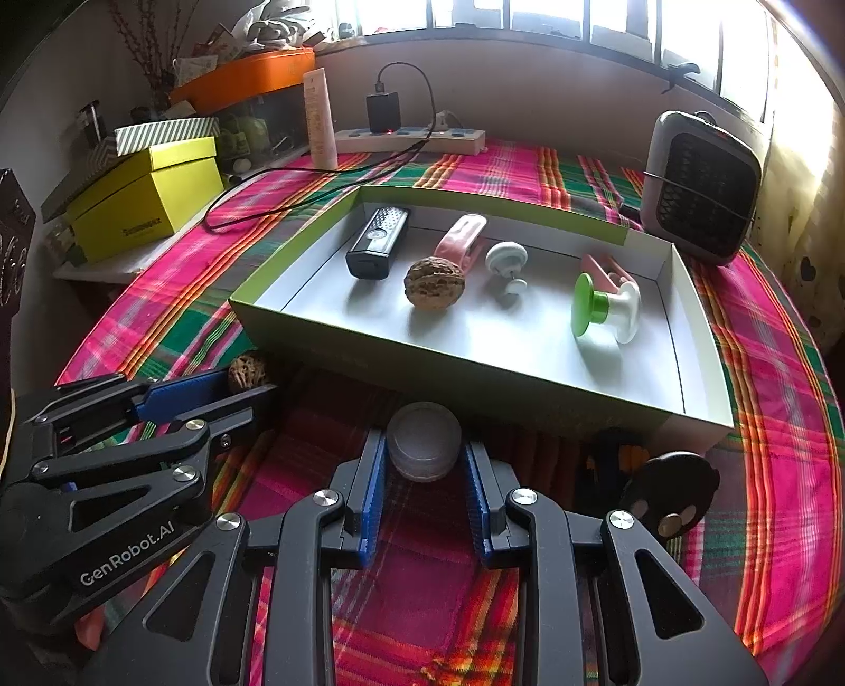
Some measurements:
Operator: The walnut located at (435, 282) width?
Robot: 0.031 m
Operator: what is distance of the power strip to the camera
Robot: 0.369 m
